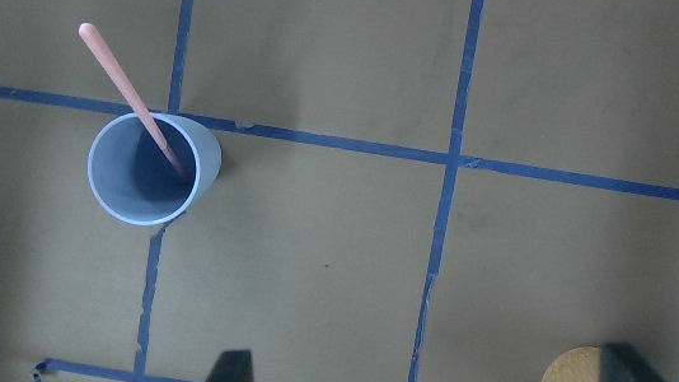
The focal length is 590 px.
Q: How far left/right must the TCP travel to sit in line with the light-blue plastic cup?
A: left: 0.203 m
